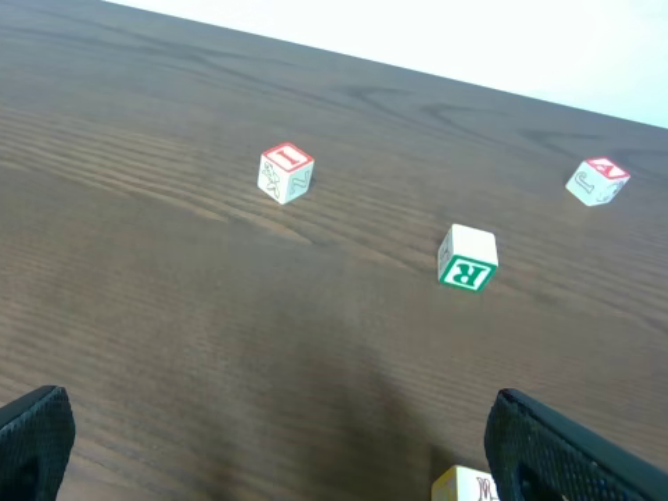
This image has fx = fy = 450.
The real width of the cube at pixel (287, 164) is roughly 4 centimeters.
